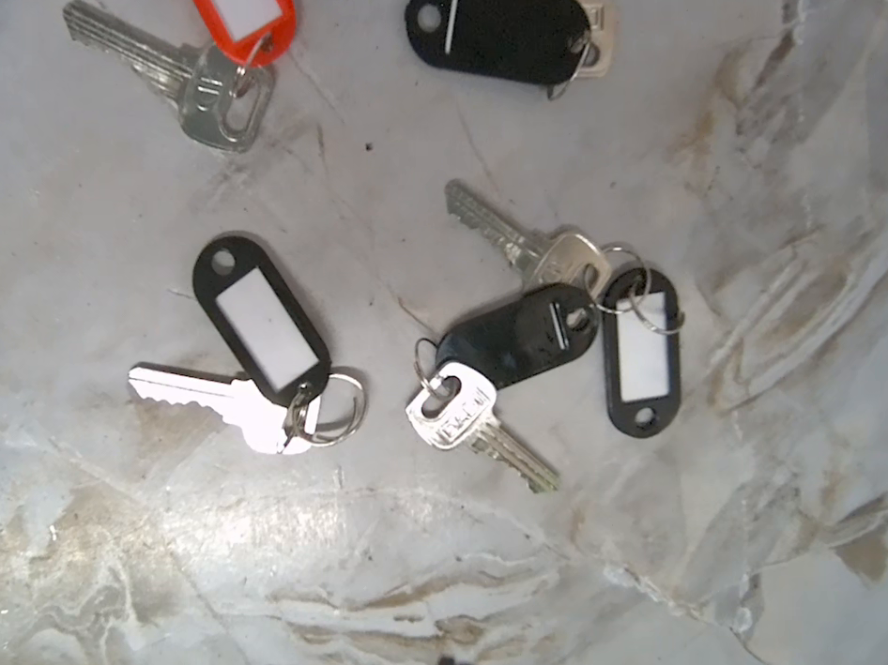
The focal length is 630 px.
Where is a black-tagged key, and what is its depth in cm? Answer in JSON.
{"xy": [492, 28], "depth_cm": 16.3}
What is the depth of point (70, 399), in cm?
17.5
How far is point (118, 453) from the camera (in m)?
0.179
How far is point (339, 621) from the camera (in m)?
0.196
